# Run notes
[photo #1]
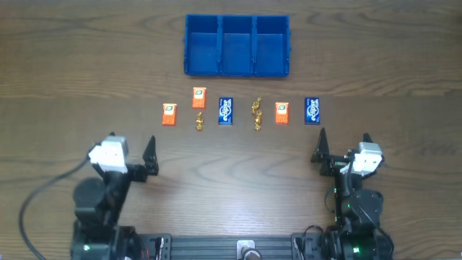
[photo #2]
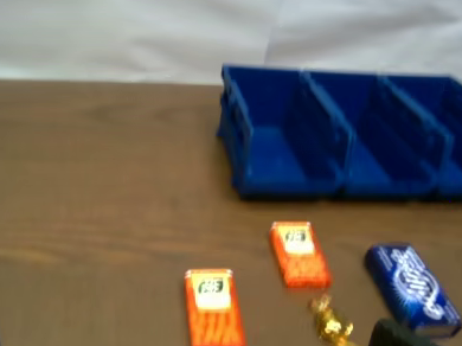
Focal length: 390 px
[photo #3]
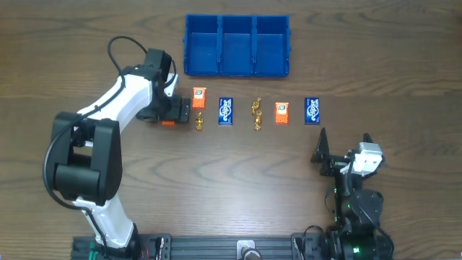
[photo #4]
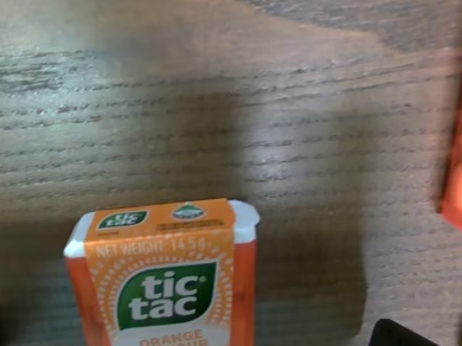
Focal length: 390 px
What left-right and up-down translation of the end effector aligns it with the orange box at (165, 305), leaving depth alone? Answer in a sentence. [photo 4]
The lateral and vertical move bringing the gripper in line with the orange box at (165, 305) is 0.1in left and 0.8in up.
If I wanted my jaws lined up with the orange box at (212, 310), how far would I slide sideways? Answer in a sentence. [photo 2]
The horizontal offset in the image from the tool tip to the orange box at (212, 310) is 0.7in right.
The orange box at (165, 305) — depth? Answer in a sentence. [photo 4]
The orange box at (165, 305) appears at a camera distance of 3.1in.
